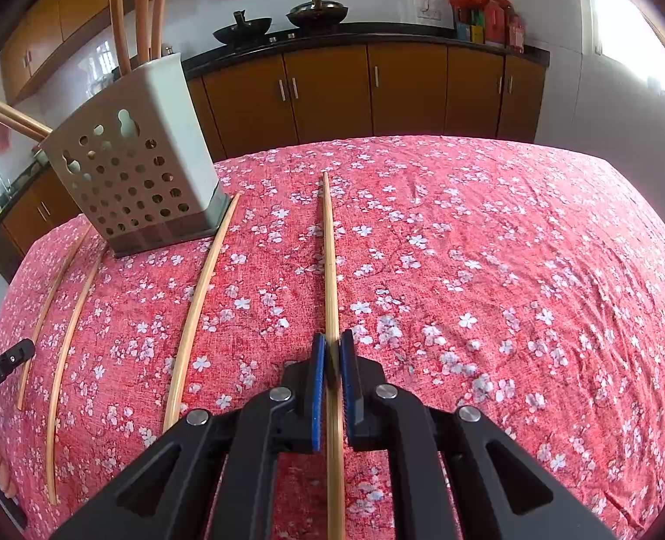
From the viewpoint of this photo, point (229, 215) is 207 mm away.
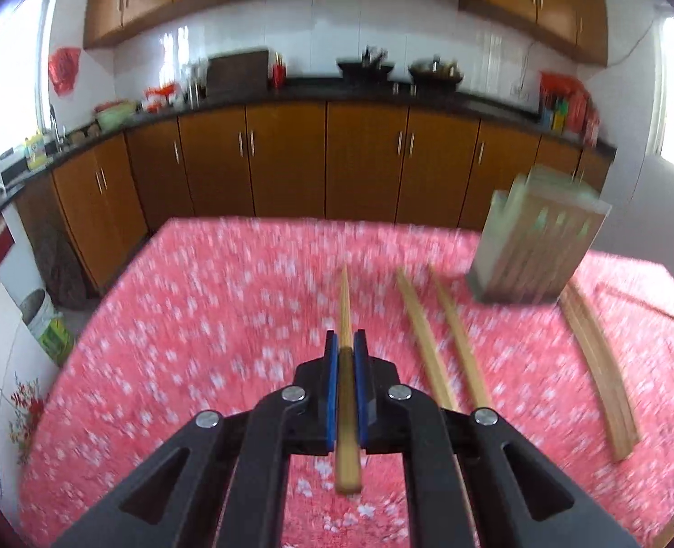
From the viewpoint of this photo, point (507, 89) is 1377 mm away.
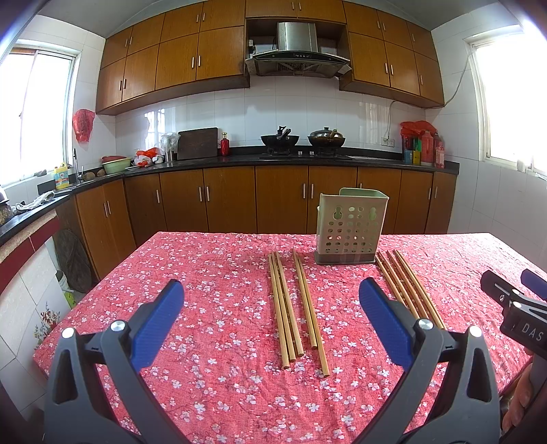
From the viewpoint of this photo, point (319, 97) is 1753 mm away.
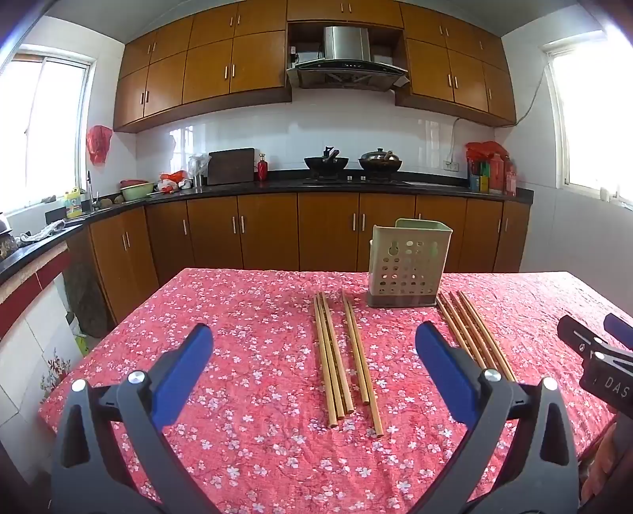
From the viewpoint of this photo, point (163, 212) is 1464 mm away.
